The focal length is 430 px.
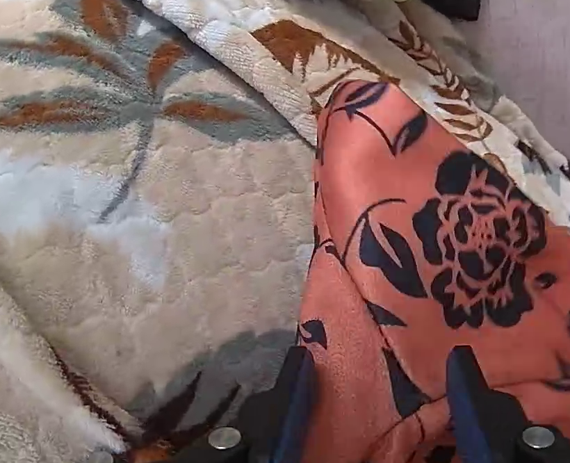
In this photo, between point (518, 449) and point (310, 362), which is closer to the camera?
point (518, 449)

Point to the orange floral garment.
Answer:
(448, 257)

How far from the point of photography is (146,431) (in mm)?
120

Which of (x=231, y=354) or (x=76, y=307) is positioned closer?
(x=76, y=307)

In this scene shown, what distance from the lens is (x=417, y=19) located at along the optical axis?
379 mm

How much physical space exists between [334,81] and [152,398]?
0.220 meters

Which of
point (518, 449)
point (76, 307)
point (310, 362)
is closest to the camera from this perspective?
point (518, 449)

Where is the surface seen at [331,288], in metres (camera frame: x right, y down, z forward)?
(0.015, 0.018, 0.135)

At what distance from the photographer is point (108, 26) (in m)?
0.194

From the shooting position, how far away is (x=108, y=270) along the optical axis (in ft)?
0.477

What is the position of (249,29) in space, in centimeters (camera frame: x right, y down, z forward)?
(-2.7, -12.5, 24.5)

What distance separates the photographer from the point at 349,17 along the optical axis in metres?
0.340

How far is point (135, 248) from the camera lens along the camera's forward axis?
6.11 inches

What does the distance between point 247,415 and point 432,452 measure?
12.6 centimetres

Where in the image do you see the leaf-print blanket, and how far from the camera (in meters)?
[66, 188], 0.149 meters

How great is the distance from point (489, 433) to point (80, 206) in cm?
15.0

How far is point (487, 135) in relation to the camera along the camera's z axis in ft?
1.283

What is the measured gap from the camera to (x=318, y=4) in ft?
1.037

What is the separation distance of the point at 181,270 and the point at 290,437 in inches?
3.68
